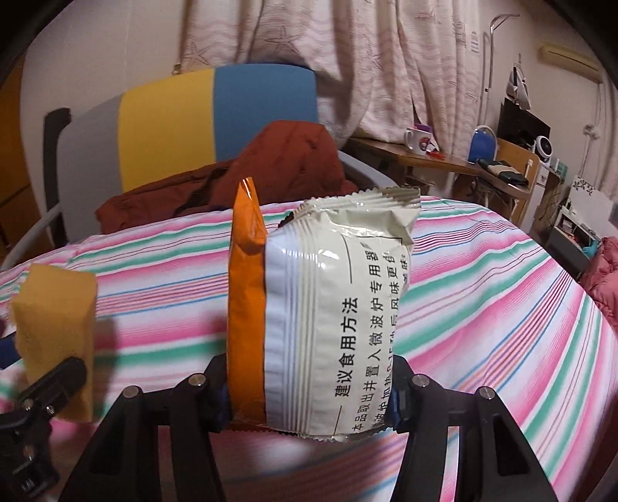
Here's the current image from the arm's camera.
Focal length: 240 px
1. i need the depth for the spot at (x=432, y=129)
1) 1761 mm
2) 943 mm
2
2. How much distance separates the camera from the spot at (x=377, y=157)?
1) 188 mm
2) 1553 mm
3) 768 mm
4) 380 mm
3
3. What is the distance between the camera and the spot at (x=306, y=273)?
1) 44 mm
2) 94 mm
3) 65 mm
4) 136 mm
3
